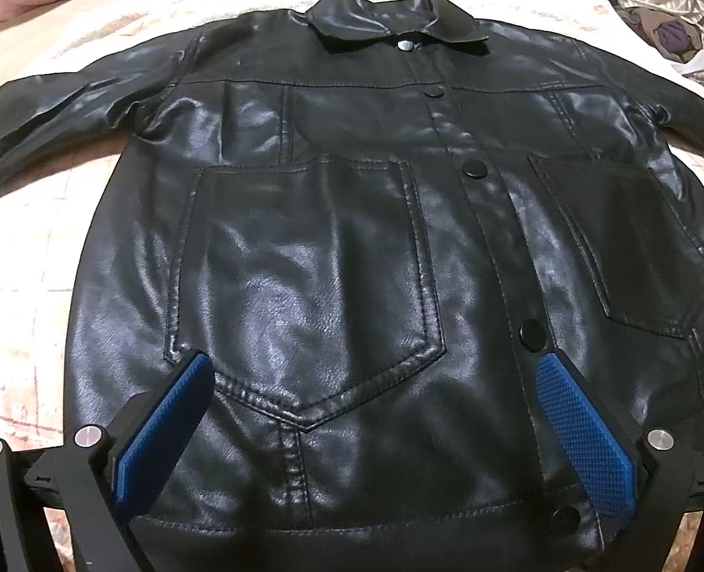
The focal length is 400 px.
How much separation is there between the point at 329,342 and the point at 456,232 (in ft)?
0.295

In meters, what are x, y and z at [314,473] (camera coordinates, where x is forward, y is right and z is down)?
(0.144, -0.016, 0.075)

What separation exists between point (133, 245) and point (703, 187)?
0.440m

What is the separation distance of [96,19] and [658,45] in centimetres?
174.2

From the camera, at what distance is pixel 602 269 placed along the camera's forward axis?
19.6 cm

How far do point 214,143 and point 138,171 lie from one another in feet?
0.183

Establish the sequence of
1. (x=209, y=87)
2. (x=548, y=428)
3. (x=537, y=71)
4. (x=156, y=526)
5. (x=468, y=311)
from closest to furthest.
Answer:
(x=156, y=526) → (x=548, y=428) → (x=468, y=311) → (x=209, y=87) → (x=537, y=71)

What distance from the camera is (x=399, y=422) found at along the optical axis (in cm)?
15.7

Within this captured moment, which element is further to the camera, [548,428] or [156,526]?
[548,428]

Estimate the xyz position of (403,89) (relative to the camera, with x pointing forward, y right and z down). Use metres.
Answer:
(0.297, 0.042, -0.162)

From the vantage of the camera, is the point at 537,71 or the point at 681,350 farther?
the point at 537,71

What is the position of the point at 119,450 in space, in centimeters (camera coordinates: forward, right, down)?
(6.8, -4.9, 3.6)

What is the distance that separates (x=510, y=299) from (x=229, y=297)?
0.136 m

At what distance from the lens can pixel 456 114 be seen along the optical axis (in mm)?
278

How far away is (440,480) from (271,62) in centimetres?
34.2

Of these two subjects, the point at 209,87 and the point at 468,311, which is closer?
the point at 468,311

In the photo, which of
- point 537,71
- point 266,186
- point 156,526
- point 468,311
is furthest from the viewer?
point 537,71

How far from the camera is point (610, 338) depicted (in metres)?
0.176

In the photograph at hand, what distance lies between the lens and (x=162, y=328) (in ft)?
0.556

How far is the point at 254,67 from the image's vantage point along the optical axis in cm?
30.0

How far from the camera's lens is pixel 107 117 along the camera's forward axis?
23.8cm

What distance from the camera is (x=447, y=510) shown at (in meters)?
0.137

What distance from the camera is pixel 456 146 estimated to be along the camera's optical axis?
25.3 centimetres
